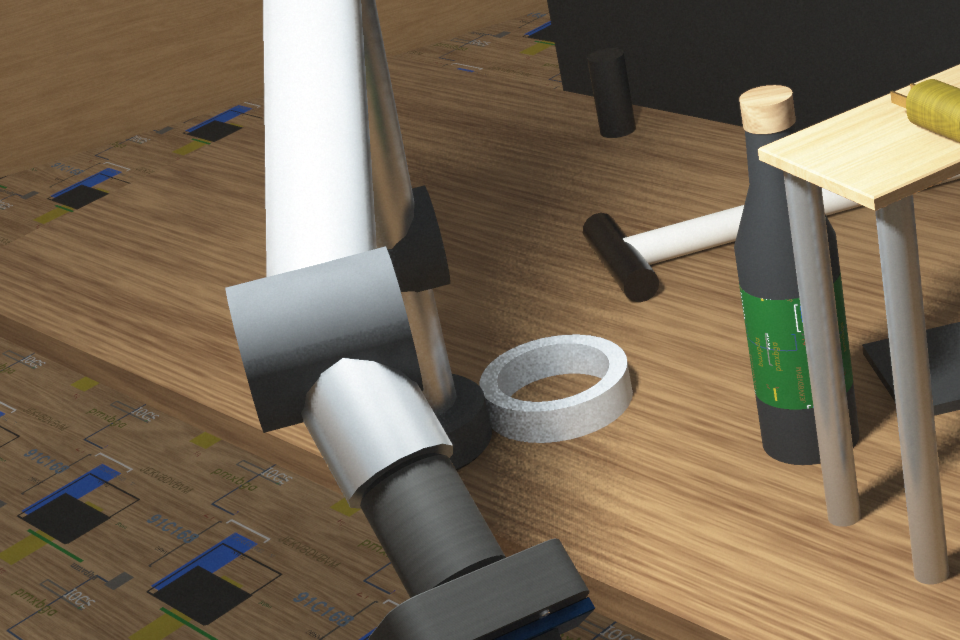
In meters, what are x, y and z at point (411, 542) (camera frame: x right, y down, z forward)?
(-0.028, 0.090, 0.788)

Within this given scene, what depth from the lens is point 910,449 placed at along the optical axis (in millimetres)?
1026

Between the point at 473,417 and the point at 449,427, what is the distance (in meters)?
0.02

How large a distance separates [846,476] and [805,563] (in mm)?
55

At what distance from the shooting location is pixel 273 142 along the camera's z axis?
2.946ft

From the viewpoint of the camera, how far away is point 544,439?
126.9 centimetres

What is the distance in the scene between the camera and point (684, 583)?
110.7 cm

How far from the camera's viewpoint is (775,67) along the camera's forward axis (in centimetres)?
193.5

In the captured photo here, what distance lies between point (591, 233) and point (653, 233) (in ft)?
0.18

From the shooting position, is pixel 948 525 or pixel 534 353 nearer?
pixel 948 525

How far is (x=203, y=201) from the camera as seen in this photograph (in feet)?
5.73

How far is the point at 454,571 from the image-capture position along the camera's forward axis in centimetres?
78.0

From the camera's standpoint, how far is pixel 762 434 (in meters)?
1.21

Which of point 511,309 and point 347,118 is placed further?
point 511,309

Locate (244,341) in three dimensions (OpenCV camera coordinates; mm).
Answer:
(-97, 9, 804)

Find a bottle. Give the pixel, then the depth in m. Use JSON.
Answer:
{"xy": [780, 292], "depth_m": 1.136}

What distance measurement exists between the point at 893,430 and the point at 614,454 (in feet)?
0.57

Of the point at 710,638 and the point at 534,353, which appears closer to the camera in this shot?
the point at 710,638
